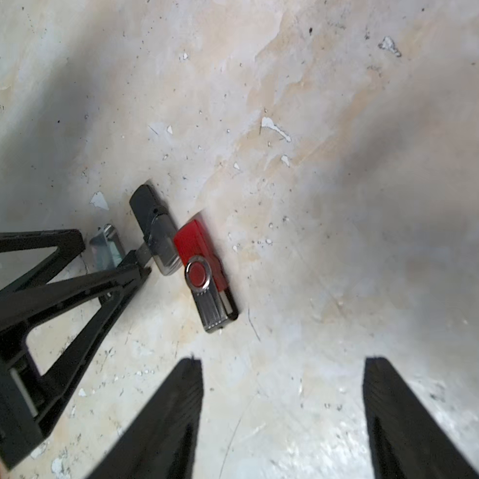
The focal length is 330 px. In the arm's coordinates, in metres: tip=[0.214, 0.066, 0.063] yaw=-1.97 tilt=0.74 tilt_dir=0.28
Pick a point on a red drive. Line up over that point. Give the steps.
Red drive: pixel (206, 280)
Where the gripper would land: (344, 326)
Error right in the image: about -0.070 m
Error up in the image: about 0.013 m
Image right, in the arm's axes = (cos(yaw), sin(yaw)) = (cos(-1.97), sin(-1.97)) = (-0.389, -0.921)
Image up, in the arm's axes = (-sin(yaw), cos(yaw)) = (0.921, -0.389)
Move = error right * image right + error up * image up = -0.070 * (-0.389, -0.921) + 0.013 * (0.921, -0.389) = (0.039, 0.059) m
Goal = tip + move = (0.214, 0.066) + (0.039, 0.059) = (0.253, 0.125) m
Distance to move = sqrt(0.039^2 + 0.059^2) = 0.071 m
Lined up to begin with (within 0.02 m)? 0.071 >= 0.02, so no
